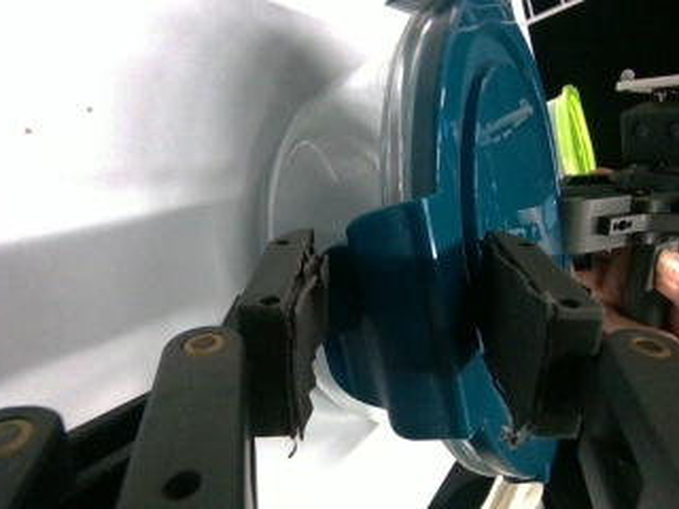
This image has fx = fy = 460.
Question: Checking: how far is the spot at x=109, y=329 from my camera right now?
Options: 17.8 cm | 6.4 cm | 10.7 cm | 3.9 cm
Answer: 10.7 cm

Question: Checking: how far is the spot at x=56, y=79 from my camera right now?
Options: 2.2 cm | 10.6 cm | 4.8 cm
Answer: 10.6 cm

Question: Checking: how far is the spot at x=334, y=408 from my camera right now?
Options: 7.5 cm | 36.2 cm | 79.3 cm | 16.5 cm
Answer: 16.5 cm

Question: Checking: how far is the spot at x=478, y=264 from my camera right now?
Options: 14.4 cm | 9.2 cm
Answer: 9.2 cm

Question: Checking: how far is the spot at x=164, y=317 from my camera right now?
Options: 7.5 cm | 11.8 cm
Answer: 11.8 cm

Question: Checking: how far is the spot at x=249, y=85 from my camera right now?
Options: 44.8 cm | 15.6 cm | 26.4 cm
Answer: 15.6 cm

